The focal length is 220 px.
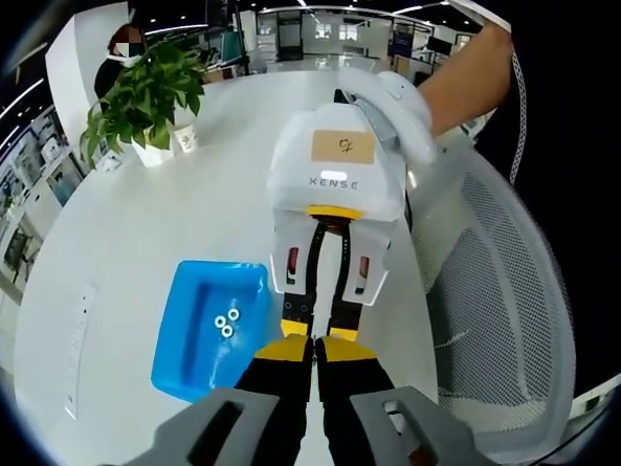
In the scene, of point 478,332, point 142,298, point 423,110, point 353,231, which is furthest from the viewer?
point 142,298

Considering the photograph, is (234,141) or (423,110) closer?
(423,110)

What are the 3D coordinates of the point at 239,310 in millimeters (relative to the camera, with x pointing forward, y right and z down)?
(261, -91, 99)

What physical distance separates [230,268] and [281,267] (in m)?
0.117

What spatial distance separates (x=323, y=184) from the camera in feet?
0.275

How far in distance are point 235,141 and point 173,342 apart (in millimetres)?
514

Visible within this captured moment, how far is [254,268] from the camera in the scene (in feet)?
0.799

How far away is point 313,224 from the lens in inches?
5.88

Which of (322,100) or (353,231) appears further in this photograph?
(322,100)

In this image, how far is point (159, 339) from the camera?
0.183 meters

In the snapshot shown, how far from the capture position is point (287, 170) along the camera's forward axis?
8.8 cm

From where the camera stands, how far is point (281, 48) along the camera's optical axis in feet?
13.485

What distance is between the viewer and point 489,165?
22.2 centimetres

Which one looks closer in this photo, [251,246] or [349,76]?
[349,76]

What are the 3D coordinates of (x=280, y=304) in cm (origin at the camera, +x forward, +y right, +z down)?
(27.0, -3.9, 9.1)

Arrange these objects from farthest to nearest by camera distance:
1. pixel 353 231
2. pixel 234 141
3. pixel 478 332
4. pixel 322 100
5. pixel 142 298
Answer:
pixel 322 100 → pixel 234 141 → pixel 142 298 → pixel 478 332 → pixel 353 231

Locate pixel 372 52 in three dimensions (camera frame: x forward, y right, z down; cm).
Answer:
(396.9, 150.4, -446.7)

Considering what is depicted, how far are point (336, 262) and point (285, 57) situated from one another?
6056 mm

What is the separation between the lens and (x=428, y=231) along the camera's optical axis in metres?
0.334

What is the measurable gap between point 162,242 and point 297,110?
0.602 m

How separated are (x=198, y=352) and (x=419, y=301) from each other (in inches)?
11.67

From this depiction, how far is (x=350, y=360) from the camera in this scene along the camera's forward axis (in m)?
0.078

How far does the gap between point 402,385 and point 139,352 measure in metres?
0.353
